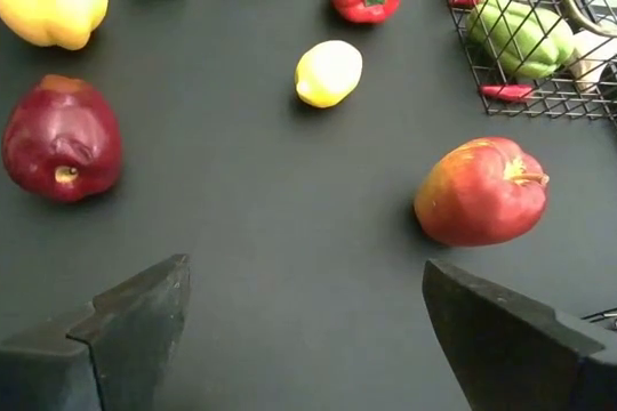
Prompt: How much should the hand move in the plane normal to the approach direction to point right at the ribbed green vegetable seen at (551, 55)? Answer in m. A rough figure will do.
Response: right: 0.25 metres, up: 0.07 metres

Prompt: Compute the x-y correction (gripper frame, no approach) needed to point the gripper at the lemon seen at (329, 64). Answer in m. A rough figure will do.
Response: right: 0.03 metres, up: 0.06 metres

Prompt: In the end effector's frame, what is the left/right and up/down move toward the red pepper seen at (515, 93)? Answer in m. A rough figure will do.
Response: right: 0.23 metres, up: 0.03 metres

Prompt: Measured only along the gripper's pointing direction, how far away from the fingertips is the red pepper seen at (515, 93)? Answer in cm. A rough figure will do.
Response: 30 centimetres

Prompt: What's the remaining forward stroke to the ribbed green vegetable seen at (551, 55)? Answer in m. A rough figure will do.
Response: 0.29 metres

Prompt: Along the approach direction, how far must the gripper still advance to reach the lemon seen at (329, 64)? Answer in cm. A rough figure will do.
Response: 23 centimetres

